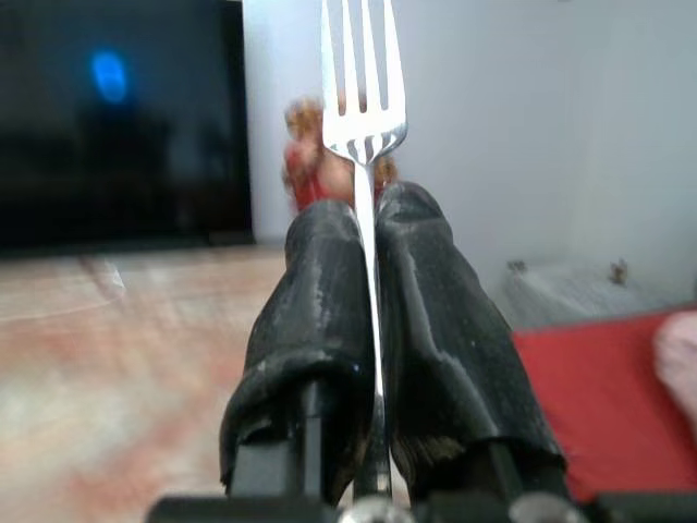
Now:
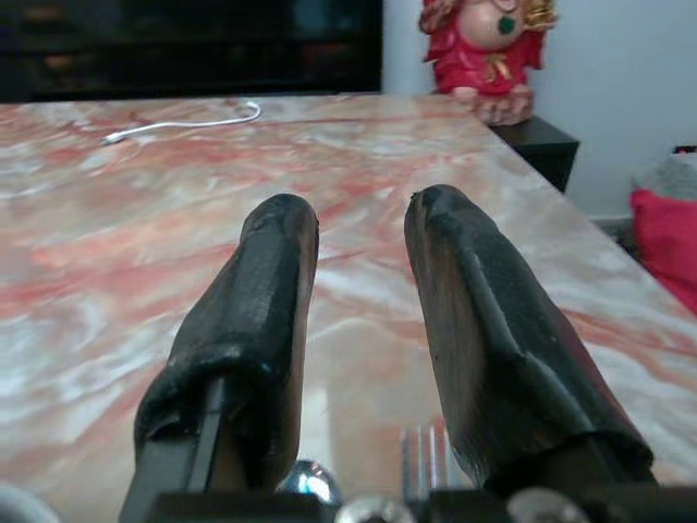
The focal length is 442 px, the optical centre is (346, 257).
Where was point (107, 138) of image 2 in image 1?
out of view
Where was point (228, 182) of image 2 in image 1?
[81, 390]
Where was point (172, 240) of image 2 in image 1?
out of view
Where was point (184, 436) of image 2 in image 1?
on the gripper
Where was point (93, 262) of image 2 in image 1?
out of view
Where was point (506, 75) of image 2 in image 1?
hidden
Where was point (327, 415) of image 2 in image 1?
out of view
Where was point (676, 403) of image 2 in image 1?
out of view
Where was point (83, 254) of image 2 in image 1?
out of view
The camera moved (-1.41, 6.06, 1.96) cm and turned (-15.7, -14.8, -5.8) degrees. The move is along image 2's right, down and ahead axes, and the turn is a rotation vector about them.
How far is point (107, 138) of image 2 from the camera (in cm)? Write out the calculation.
In image 1: out of view, so can't triangulate
Estimated depth ≈ 57.8 cm
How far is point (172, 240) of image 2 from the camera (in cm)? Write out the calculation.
In image 1: out of view, so can't triangulate
Estimated depth ≈ 37.0 cm
